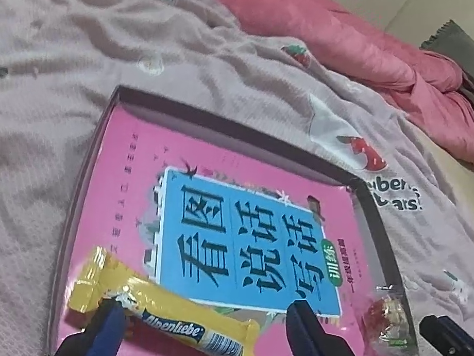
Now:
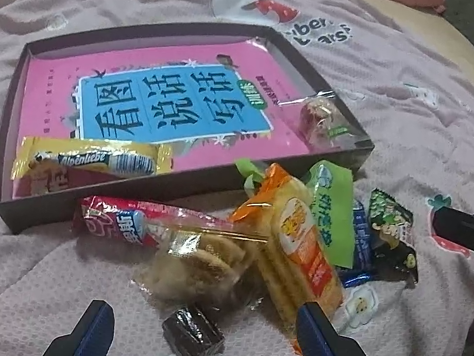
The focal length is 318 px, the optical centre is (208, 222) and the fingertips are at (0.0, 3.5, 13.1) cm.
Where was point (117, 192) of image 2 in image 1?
out of view
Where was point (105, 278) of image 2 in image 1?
out of view
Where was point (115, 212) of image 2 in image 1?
out of view
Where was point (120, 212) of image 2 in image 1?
out of view
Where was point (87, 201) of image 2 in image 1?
out of view
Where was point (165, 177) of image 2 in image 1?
out of view
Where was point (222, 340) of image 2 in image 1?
out of view
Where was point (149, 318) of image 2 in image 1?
out of view
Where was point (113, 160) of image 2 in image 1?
[206, 339]
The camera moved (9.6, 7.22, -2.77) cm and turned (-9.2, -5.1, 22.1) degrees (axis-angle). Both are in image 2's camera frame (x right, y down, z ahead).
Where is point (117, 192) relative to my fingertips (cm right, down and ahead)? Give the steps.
Match in image 1: out of view, so can't triangulate
Depth ≈ 19.1 cm
Right of the camera ≈ -5.6 cm
Down from the camera ≈ -1.9 cm
Offset = (right, down, depth) - fingertips = (-5.6, -1.9, 19.1) - (0.0, 3.5, 13.1) = (-5.6, -5.4, 6.0) cm
Between the fingers? no
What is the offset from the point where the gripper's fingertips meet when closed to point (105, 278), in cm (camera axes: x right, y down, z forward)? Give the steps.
Match in image 1: out of view, so can't triangulate
Depth ≈ 18.9 cm
Right of the camera ≈ -6.4 cm
Down from the camera ≈ 3.5 cm
Offset = (right, down, depth) - fingertips = (-6.4, 3.5, 18.9) - (0.0, 3.5, 13.1) = (-6.4, 0.0, 5.8) cm
Between the fingers? no
